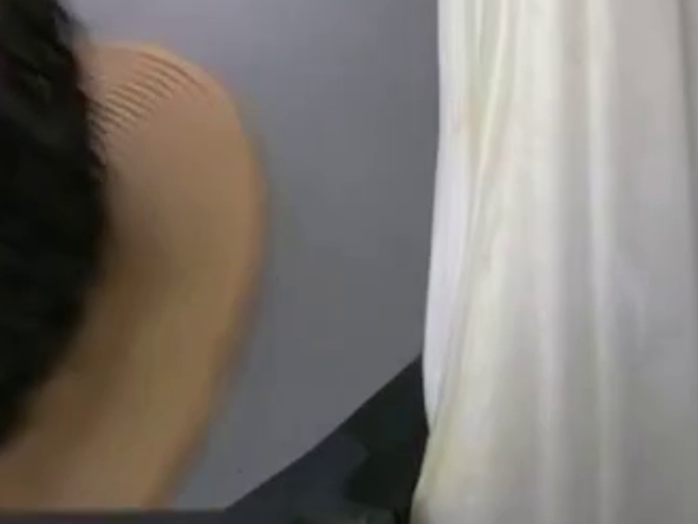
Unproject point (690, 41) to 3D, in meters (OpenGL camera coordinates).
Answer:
(0.041, 0.027, -0.076)

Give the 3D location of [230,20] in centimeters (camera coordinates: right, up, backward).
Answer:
(-6.0, 12.6, -37.3)

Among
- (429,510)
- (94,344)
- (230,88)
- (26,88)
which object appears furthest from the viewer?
(230,88)

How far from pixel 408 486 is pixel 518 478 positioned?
1.1 centimetres

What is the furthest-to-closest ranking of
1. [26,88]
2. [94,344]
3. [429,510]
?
[94,344] > [26,88] > [429,510]

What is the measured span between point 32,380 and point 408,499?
0.23 metres

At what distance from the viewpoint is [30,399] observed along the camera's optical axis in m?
0.27

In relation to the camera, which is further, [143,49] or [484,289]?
[143,49]

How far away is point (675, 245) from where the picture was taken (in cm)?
6.9

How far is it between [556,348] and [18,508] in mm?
231

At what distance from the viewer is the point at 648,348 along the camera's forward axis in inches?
2.58

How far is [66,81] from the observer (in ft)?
0.82

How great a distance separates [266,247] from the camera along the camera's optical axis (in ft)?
0.89

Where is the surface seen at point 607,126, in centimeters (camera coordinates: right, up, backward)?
(2.9, 1.5, -7.3)

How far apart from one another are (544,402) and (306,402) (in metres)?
0.17

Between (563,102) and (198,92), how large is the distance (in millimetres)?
291

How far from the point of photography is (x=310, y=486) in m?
0.06

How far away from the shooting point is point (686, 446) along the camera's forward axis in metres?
0.06

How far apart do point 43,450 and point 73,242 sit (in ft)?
0.24

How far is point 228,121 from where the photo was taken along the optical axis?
1.057 ft

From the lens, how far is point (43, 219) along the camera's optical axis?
246 millimetres

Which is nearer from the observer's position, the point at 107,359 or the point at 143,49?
the point at 107,359

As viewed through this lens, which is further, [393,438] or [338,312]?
[338,312]
